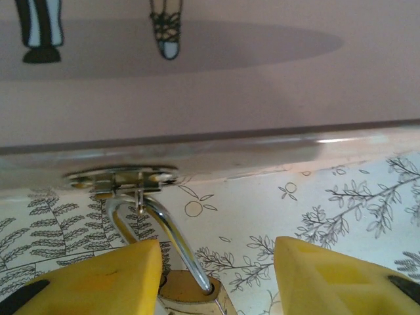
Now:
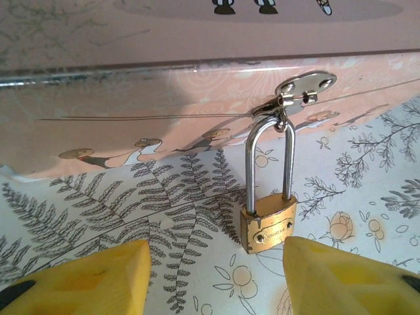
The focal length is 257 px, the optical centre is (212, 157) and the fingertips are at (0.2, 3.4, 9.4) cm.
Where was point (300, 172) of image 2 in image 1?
[246, 228]
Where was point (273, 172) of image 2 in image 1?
[206, 225]
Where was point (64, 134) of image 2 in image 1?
out of view
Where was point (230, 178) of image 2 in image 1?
[146, 227]
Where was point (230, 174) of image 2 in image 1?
[147, 221]
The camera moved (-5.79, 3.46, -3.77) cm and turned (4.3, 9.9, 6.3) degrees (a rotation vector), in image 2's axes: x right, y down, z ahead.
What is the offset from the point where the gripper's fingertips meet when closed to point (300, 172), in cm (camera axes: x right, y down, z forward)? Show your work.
Same point in image 1: (246, 228)
Lens distortion: small
Without the rotation = (246, 228) rotated by (-4.3, -9.9, -6.3) degrees = (210, 247)
Shift in x = 210 - 300 = -90 px
Pixels from centre = 210 - 212 = -2 px
Depth = (focal length * move right - pixels from centre * move ahead) / shift = (257 * (-5.79) - (-2) * (-3.77)) / (-90) = (-1488.03 - 7.54) / (-90) = -1495.57 / (-90) = 16.6 cm
Right of the camera = (x - centre x) * depth / focal length = (300 - 212) * 16.6 / 257 = 5.7 cm
Down from the camera = (y - centre y) * depth / focal length = (172 - 157) * 16.6 / 257 = 1.0 cm
Offset = (right, down, depth) - fingertips = (5.7, 1.0, 16.6) - (0.2, 3.4, 9.4) = (5.5, -2.4, 7.2) cm
Between the fingers? no
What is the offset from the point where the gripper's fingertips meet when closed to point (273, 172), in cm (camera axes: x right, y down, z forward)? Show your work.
Same point in image 1: (206, 225)
Lens distortion: small
Without the rotation = (206, 225) rotated by (-4.3, -9.9, -6.3) degrees = (169, 250)
Shift in x = 169 - 273 = -104 px
Pixels from centre = 169 - 212 = -43 px
Depth = (focal length * move right - pixels from centre * move ahead) / shift = (257 * (-5.79) - (-43) * (-3.77)) / (-104) = (-1488.03 - 162.11) / (-104) = -1650.14 / (-104) = 15.9 cm
Right of the camera = (x - centre x) * depth / focal length = (273 - 212) * 15.9 / 257 = 3.8 cm
Down from the camera = (y - centre y) * depth / focal length = (172 - 157) * 15.9 / 257 = 0.9 cm
Offset = (right, down, depth) - fingertips = (3.8, 0.9, 15.9) - (0.2, 3.4, 9.4) = (3.6, -2.5, 6.5) cm
Between the fingers? no
